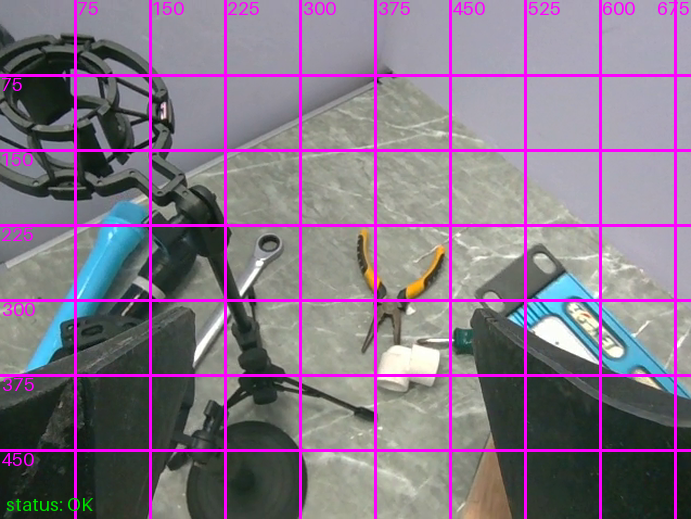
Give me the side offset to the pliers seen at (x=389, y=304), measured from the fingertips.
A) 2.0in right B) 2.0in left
A)
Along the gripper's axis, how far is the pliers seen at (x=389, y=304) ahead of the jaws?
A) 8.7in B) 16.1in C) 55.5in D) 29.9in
A)
